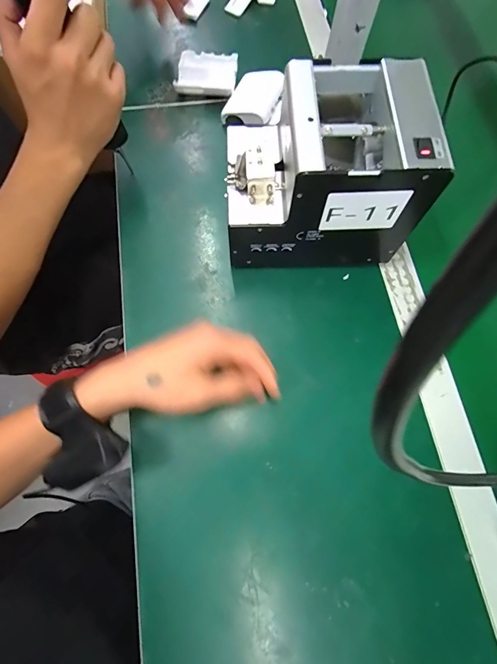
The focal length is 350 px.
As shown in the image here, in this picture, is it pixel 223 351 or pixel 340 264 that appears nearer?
pixel 223 351

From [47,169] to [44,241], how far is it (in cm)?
6.8

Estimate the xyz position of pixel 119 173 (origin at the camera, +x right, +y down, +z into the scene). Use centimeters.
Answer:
(-16.3, -20.0, 43.9)

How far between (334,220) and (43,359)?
0.460 meters

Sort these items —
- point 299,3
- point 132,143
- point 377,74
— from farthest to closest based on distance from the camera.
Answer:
point 299,3 → point 132,143 → point 377,74

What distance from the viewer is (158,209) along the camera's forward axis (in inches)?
17.33

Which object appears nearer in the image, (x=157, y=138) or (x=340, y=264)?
(x=340, y=264)

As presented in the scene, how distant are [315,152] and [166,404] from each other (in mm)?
236

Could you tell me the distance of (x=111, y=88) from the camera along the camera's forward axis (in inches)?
12.58

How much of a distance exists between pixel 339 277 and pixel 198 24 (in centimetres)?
47.0

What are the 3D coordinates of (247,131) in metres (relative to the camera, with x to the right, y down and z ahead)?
(-0.001, -0.210, 0.364)

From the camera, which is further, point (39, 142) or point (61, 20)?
point (39, 142)

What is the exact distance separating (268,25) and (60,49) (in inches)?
16.06

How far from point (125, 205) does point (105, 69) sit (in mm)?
144

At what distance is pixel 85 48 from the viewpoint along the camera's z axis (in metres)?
0.297

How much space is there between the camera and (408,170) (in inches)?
10.67

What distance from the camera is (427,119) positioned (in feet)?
0.931

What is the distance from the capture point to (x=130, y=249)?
0.426 meters

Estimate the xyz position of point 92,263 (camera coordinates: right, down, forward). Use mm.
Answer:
(-229, -100, 509)

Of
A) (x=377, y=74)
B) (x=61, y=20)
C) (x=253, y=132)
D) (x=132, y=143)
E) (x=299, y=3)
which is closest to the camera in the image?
(x=61, y=20)

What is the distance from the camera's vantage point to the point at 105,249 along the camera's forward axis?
51.3cm

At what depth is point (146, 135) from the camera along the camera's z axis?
1.488 ft

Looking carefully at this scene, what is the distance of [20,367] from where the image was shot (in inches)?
20.18
